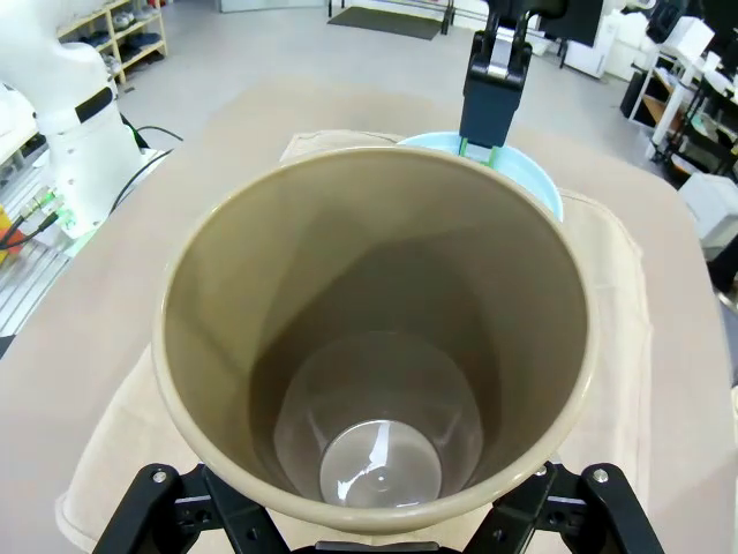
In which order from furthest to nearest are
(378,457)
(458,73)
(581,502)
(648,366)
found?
(458,73) > (648,366) > (378,457) > (581,502)

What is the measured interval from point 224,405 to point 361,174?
7.2 cm

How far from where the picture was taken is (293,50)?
103.70 inches

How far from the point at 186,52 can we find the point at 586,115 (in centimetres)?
295.8

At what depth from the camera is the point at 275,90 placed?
0.49 m

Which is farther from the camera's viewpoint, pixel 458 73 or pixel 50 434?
pixel 458 73

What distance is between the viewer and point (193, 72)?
241.9 centimetres

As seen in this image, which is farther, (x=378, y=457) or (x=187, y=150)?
(x=187, y=150)

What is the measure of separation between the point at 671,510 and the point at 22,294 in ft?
2.48

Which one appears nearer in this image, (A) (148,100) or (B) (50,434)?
(B) (50,434)

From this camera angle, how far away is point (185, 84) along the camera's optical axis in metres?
2.30

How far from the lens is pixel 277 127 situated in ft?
1.42

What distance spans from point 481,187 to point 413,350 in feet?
0.23

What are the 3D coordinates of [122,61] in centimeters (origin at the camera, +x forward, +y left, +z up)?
(233.7, 178.5, 163.3)

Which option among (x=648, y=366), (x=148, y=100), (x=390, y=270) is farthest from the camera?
(x=148, y=100)

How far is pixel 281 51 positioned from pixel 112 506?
3.08 metres

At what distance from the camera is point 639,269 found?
13.34 inches

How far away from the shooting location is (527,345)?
0.11 meters

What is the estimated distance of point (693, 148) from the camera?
186.0 centimetres

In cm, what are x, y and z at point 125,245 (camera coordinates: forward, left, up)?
(31.9, 21.2, 3.6)

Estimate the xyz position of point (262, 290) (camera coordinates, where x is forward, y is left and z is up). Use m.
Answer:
(0.118, 0.031, -0.001)

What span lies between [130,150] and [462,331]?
0.56 meters

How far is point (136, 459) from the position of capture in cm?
20.2
